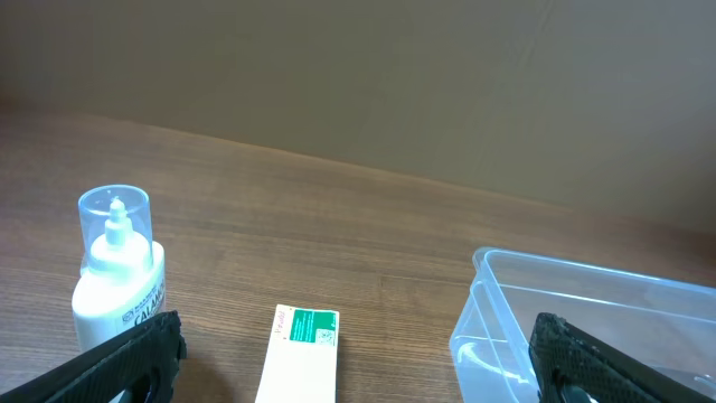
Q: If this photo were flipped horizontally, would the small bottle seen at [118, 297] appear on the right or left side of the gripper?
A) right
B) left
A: A)
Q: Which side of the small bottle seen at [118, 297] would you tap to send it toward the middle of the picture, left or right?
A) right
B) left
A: B)
